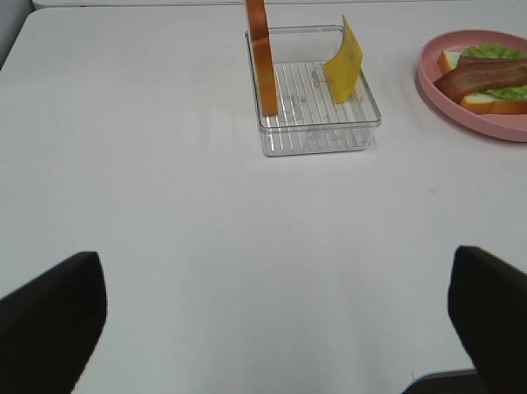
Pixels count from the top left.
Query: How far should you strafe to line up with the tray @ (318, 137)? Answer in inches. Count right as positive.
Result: +2.0
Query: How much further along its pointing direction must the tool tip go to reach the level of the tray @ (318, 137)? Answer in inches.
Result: 13.6
